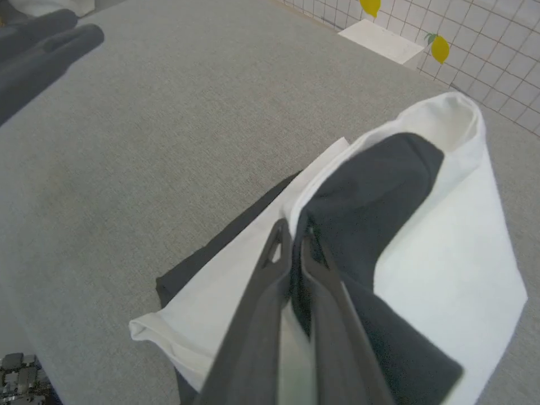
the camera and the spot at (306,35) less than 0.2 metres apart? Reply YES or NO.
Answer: NO
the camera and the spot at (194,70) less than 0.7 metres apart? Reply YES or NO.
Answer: YES
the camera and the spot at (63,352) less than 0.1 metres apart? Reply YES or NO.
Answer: NO
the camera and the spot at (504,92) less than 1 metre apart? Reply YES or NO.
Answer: YES
